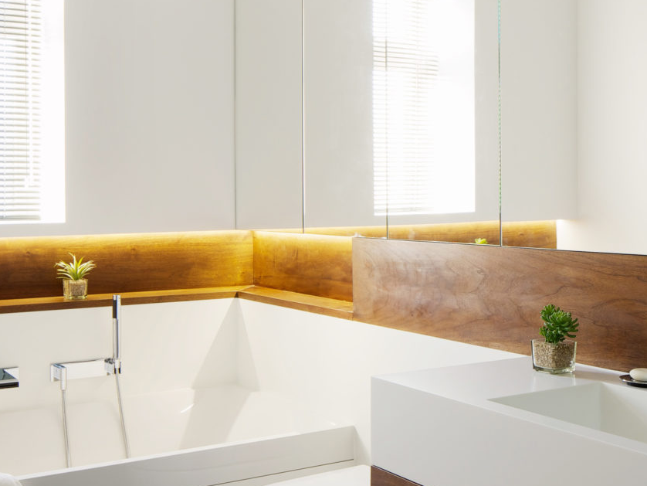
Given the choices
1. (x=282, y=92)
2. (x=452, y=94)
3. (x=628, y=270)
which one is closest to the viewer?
(x=628, y=270)

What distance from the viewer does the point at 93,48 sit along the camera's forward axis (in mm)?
3328

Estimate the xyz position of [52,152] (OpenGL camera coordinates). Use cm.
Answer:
(-103, 35, -340)

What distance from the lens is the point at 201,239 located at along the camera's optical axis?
3.66m

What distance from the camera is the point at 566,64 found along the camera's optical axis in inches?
77.1

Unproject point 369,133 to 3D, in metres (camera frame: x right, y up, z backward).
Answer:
(0.14, 0.34, -2.70)

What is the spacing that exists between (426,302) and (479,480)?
0.95 m

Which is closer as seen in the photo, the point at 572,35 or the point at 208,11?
the point at 572,35

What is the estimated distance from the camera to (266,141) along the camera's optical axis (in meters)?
3.36

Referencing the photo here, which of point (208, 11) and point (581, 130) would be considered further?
point (208, 11)

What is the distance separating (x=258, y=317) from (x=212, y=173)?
0.65 metres

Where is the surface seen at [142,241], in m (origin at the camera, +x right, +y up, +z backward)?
(-0.72, 0.01, -3.56)

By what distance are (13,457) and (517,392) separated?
6.62ft

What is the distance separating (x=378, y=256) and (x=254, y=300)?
860 millimetres

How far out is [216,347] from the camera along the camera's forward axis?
11.4ft

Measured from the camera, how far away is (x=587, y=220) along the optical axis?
1.90 meters

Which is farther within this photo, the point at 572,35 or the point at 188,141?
the point at 188,141

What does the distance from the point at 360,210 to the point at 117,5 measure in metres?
1.35

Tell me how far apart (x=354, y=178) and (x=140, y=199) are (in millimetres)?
1031

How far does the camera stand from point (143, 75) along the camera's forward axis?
11.2ft

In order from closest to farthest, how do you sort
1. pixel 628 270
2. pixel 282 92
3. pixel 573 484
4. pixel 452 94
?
pixel 573 484 → pixel 628 270 → pixel 452 94 → pixel 282 92

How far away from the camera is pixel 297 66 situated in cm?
313

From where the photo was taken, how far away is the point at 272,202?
3.34 metres
